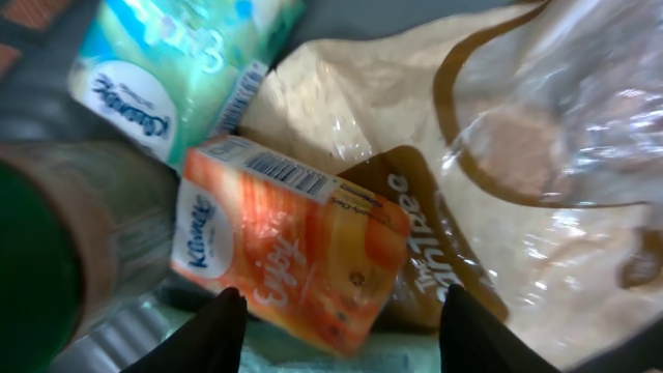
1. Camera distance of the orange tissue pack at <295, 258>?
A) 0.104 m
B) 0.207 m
A
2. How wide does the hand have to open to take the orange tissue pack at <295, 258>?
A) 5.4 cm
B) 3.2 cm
A
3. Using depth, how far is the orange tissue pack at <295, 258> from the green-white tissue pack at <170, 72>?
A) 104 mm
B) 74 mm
B
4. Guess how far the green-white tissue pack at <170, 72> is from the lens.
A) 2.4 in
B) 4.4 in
B
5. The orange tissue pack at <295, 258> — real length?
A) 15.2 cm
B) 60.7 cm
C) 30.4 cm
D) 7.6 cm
D
